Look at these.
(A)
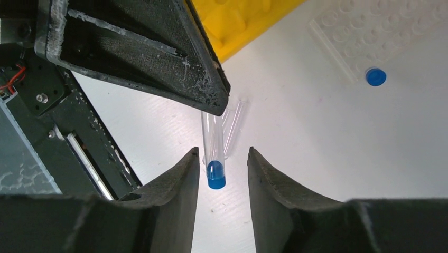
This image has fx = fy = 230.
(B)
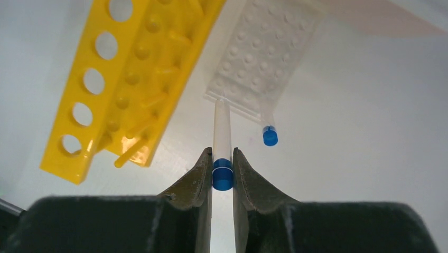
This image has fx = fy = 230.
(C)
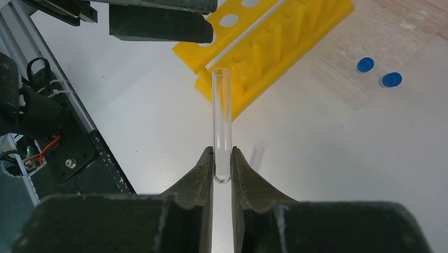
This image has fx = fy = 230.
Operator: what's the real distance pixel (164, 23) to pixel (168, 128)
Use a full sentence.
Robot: A string stretched from pixel (164, 23) to pixel (168, 128) would measure 171 mm.
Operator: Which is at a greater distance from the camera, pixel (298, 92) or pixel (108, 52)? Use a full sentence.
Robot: Comparing pixel (298, 92) with pixel (108, 52), the object at greater depth is pixel (108, 52).
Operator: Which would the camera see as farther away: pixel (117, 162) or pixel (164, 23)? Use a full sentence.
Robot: Comparing pixel (117, 162) with pixel (164, 23), the object at greater depth is pixel (117, 162).
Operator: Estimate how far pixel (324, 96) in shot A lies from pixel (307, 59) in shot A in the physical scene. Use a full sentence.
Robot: Pixel (307, 59) in shot A and pixel (324, 96) in shot A sit about 46 mm from each other.
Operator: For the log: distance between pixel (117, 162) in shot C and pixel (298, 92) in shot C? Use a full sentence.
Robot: Going straight from pixel (117, 162) in shot C to pixel (298, 92) in shot C covers 269 mm.
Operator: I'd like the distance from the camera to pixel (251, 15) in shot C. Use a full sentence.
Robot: The distance between the camera and pixel (251, 15) in shot C comes out to 238 mm.
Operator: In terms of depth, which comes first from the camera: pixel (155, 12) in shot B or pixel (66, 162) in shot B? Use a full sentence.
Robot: Comparing pixel (155, 12) in shot B and pixel (66, 162) in shot B, the smaller distance from the camera belongs to pixel (66, 162) in shot B.
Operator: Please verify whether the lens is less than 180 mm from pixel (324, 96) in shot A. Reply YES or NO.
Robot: NO.
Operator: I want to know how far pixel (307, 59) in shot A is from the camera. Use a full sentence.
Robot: Relative to the camera, pixel (307, 59) in shot A sits at a depth of 256 mm.
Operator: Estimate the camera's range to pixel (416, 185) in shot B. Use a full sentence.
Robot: Pixel (416, 185) in shot B has a depth from the camera of 296 mm.
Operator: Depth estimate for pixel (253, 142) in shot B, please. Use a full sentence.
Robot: Pixel (253, 142) in shot B sits 289 mm from the camera.
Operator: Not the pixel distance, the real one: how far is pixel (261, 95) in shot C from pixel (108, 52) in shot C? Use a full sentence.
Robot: Pixel (261, 95) in shot C and pixel (108, 52) in shot C sit about 267 mm from each other.
